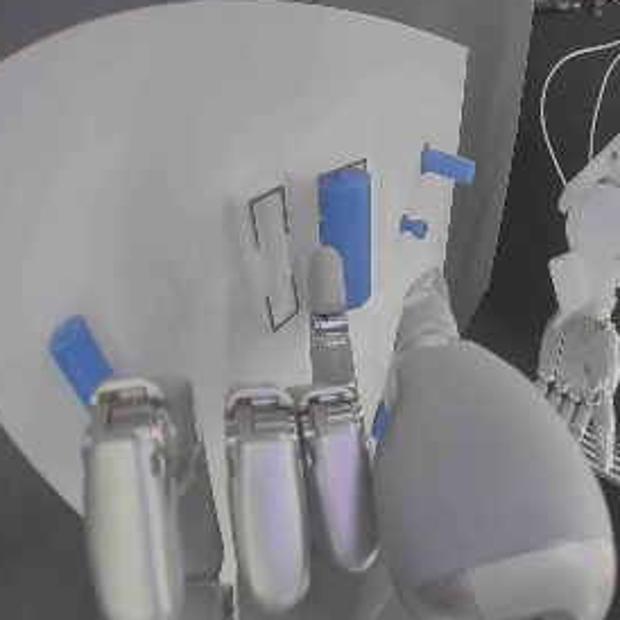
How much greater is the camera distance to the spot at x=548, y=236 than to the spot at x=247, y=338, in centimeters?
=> About 48.7cm.
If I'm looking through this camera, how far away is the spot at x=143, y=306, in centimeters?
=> About 11.4cm.
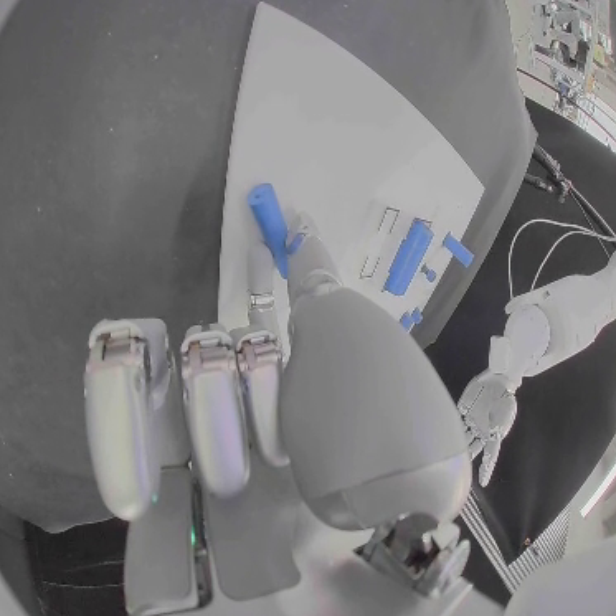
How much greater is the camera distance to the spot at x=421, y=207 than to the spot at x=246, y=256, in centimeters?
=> About 7.3cm.
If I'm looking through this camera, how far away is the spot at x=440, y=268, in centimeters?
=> About 32.9cm.
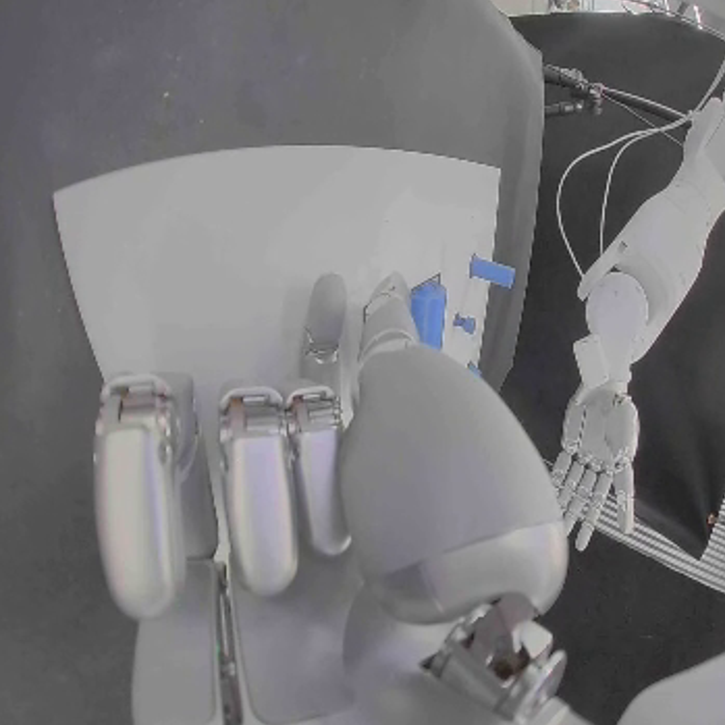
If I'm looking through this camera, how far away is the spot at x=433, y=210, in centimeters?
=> About 19.3cm.
